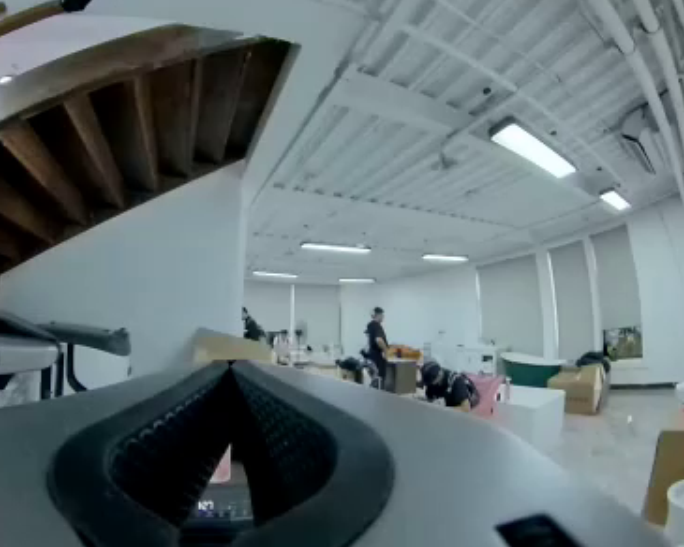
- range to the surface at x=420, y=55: 1.37 meters
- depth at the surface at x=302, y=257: 4.98 meters
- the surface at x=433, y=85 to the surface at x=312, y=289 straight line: 4.54 meters
